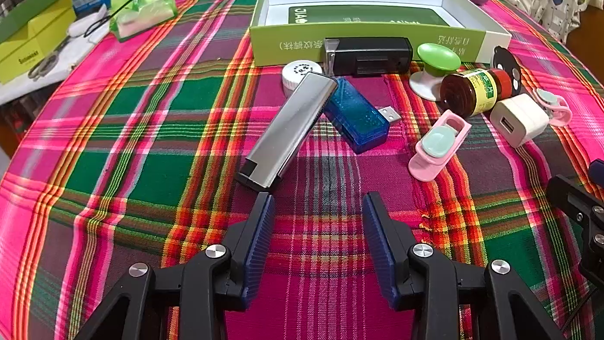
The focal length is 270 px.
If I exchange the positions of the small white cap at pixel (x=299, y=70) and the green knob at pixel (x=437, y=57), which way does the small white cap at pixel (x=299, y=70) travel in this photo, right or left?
right

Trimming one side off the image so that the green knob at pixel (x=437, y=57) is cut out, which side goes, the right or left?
right

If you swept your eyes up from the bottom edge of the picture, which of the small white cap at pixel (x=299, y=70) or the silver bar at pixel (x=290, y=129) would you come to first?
the silver bar

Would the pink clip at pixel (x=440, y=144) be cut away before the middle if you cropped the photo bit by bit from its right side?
yes

